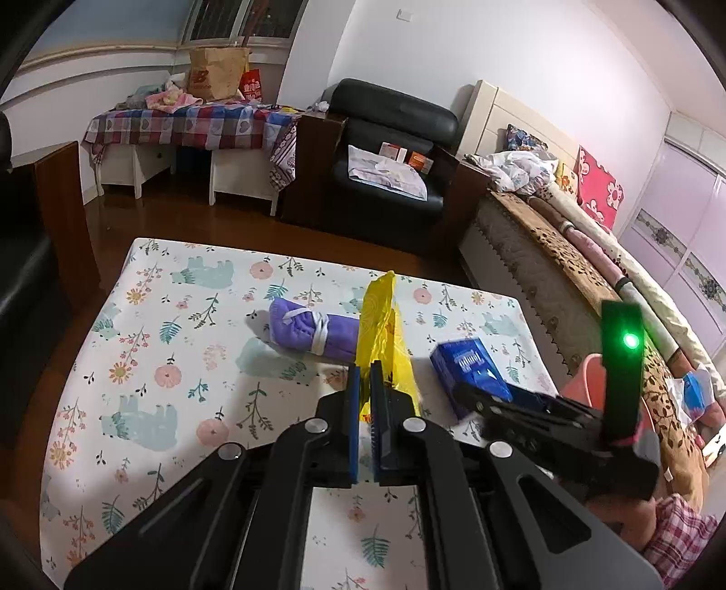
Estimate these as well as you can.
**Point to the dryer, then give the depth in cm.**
I don't see the dryer anywhere in the frame.

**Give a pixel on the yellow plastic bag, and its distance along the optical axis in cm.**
<379, 327>, 14.5 cm

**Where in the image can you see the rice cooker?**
I can't see the rice cooker here.

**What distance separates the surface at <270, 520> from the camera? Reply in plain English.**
It's 4.0 cm away.

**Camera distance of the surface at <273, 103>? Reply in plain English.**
Depth: 143.4 cm.

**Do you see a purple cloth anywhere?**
yes

